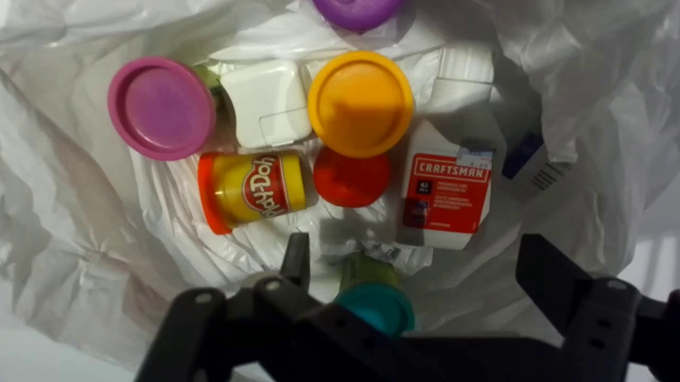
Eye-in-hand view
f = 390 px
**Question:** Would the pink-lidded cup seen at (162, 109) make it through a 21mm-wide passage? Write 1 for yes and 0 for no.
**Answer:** 0

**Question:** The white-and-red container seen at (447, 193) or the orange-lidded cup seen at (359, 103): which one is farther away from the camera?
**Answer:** It's the white-and-red container.

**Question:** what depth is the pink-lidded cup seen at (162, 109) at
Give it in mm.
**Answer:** Close to 191mm.

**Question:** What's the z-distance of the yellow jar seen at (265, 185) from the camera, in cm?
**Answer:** 21.7cm, roughly.

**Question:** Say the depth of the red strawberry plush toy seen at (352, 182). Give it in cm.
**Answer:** It's about 21.7cm away.

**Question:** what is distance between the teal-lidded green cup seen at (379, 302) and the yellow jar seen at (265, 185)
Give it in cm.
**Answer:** It comes to 9.1cm.

